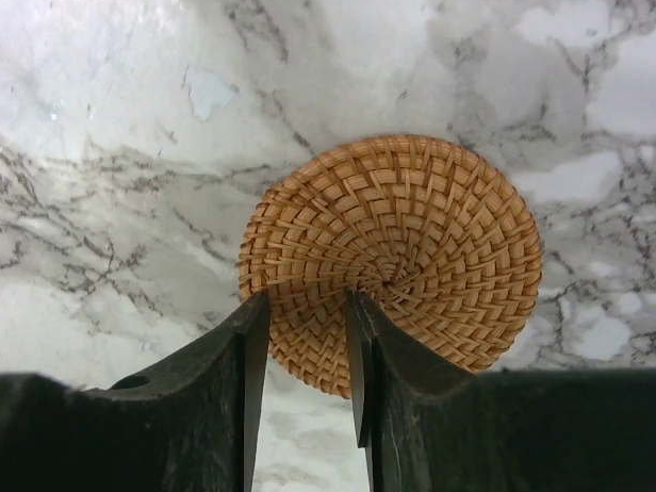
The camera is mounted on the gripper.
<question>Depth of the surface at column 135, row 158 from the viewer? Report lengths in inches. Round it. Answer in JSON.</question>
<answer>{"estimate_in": 5}</answer>
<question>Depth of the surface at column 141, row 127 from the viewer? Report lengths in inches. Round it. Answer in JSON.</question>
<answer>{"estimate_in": 5}</answer>
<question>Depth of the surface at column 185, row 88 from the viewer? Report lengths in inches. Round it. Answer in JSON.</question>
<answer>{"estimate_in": 5}</answer>
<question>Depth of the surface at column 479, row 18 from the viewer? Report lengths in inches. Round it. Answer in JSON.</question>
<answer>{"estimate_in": 5}</answer>
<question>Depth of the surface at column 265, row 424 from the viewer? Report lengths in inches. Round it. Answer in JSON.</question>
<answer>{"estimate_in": 7}</answer>
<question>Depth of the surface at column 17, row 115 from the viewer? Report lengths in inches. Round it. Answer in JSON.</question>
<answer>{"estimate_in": 5}</answer>
